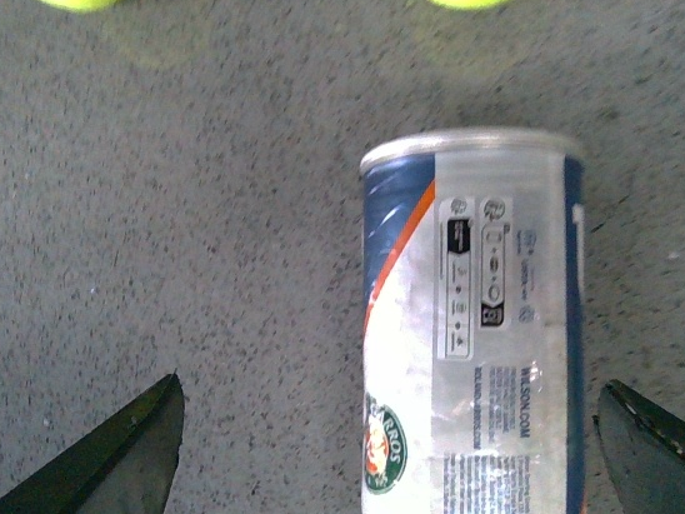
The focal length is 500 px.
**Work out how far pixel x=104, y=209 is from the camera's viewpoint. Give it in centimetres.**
26.2

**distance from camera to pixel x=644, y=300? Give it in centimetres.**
18.7

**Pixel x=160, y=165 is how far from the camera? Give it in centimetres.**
25.4

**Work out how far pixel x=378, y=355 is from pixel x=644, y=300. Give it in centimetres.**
11.0

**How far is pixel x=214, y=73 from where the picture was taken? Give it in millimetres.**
250

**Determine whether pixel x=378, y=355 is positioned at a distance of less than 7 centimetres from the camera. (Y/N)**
N.

